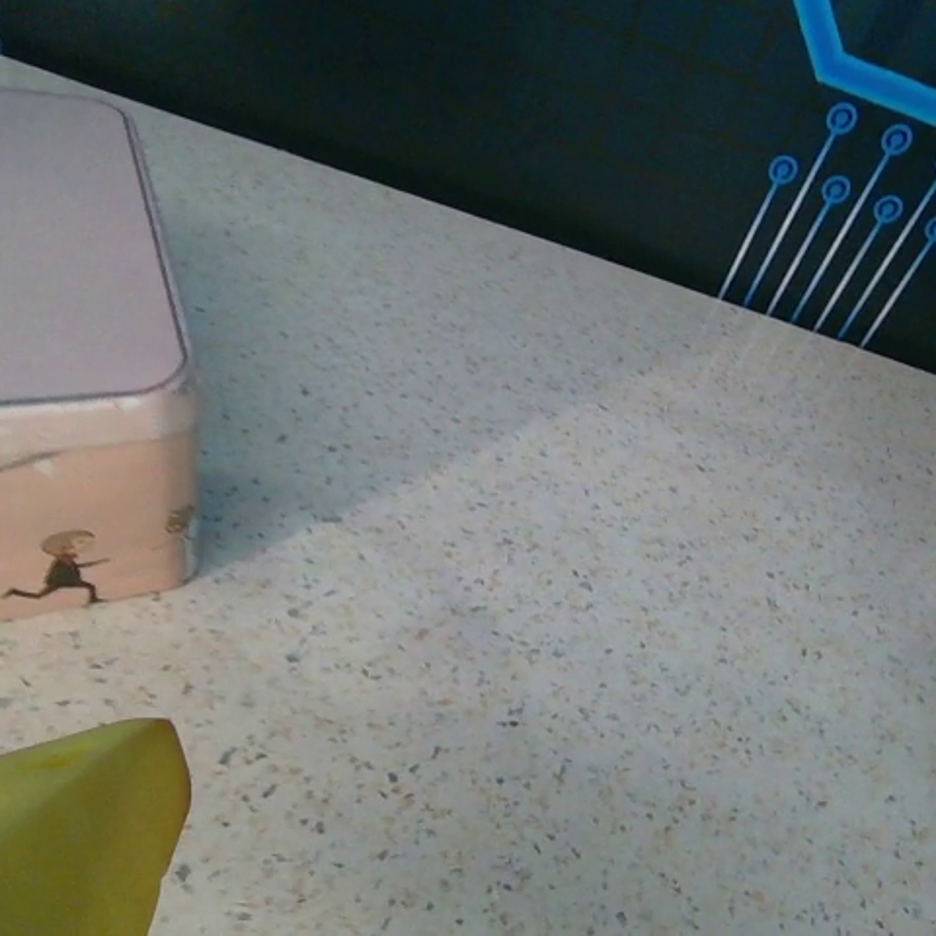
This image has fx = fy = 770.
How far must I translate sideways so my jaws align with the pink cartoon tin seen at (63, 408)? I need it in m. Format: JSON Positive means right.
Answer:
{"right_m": -0.121}
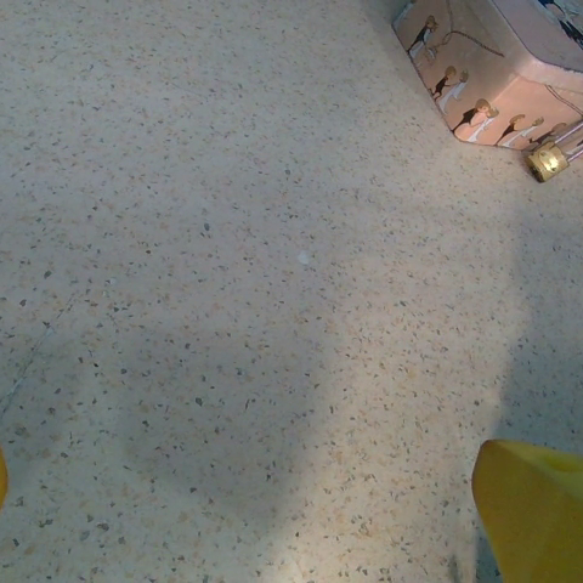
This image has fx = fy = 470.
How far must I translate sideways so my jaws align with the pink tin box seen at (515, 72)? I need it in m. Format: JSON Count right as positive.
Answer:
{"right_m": 0.220}
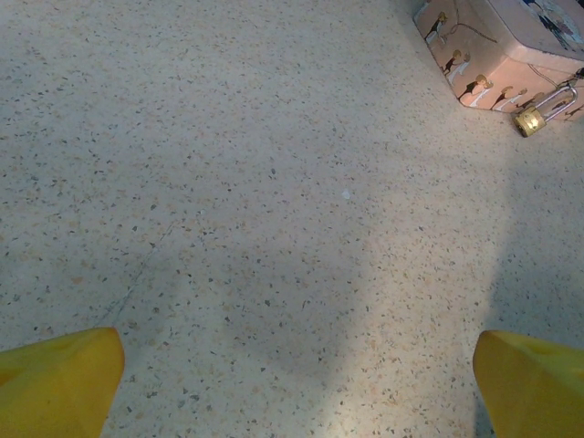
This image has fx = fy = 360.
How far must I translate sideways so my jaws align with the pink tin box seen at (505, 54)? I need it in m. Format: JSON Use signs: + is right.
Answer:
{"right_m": 0.220}
